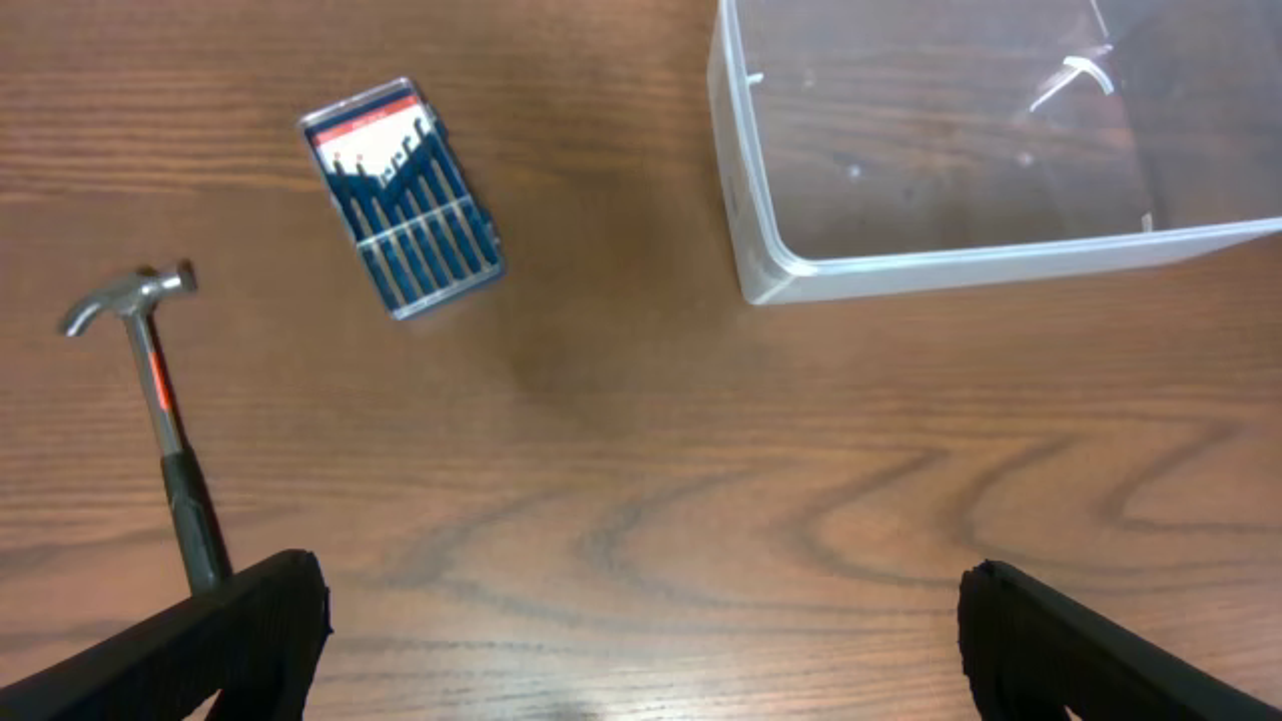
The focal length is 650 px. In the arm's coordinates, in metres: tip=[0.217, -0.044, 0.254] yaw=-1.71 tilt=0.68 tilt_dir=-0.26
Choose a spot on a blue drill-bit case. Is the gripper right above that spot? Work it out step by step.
Blue drill-bit case: at (421, 229)
Where the gripper would land: (592, 530)
Gap right in the picture ≈ -0.102 m
Gap up in the picture ≈ 0.163 m
Picture right, in the arm's axes = (cos(yaw), sin(yaw)) = (cos(-1.71), sin(-1.71)) = (-0.139, -0.990)
Picture up, in the arm's axes = (-sin(yaw), cos(yaw)) = (0.990, -0.139)
Move = gap right · picture right + gap up · picture up = -0.102 · (-0.139, -0.990) + 0.163 · (0.990, -0.139) = (0.176, 0.078) m
Target = tip + move = (0.217, -0.044) + (0.176, 0.078) = (0.393, 0.034) m
Distance to move = √(0.176² + 0.078²) = 0.193 m
Lined up (within 0.02 m)? 0.193 ≥ 0.02, so no
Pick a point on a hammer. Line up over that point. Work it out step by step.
Hammer: at (131, 297)
Where the gripper would land: (592, 530)
Gap right in the picture ≈ -0.253 m
Gap up in the picture ≈ 0.119 m
Picture right, in the arm's axes = (cos(yaw), sin(yaw)) = (cos(-1.71), sin(-1.71)) = (-0.139, -0.990)
Picture up, in the arm's axes = (-sin(yaw), cos(yaw)) = (0.990, -0.139)
Move = gap right · picture right + gap up · picture up = -0.253 · (-0.139, -0.990) + 0.119 · (0.990, -0.139) = (0.153, 0.234) m
Target = tip + move = (0.217, -0.044) + (0.153, 0.234) = (0.370, 0.190) m
Distance to move = √(0.153² + 0.234²) = 0.280 m
Already lined up (within 0.02 m)? 0.280 ≥ 0.02, so no
